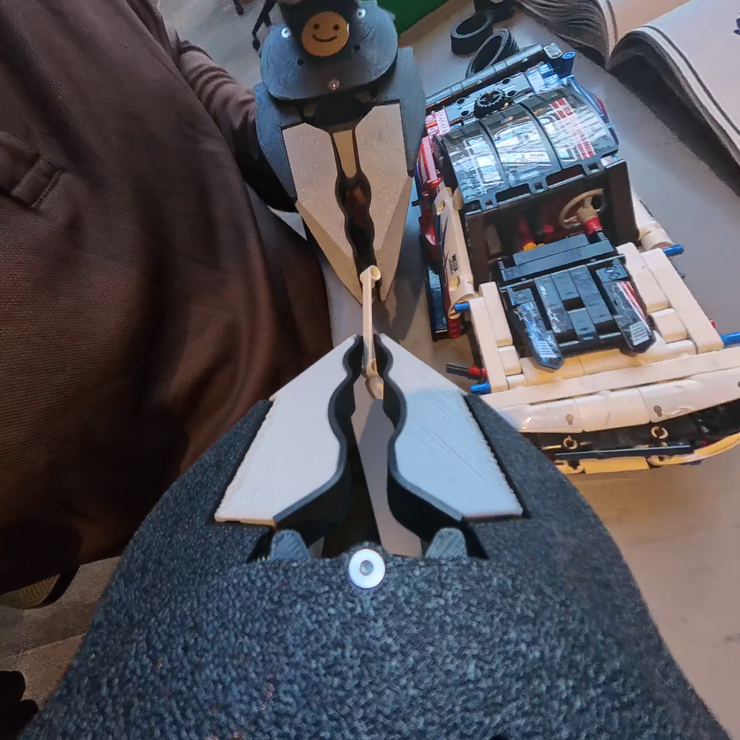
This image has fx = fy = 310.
Input: Point (x=213, y=16) — depth? Measure in centimeters.
Output: roughly 321.3 centimeters
Input: Say which is more distant from the camera: point (x=120, y=67) or the open instruction book near (x=660, y=60).
Output: the open instruction book near (x=660, y=60)
Input: With point (x=527, y=187) as zero, what's the depth of point (x=606, y=71)? Measure in centimeters.
Output: roughly 9.5 centimeters
Input: Find the depth of point (x=90, y=154). Measure in centimeters.
Output: roughly 17.0 centimeters
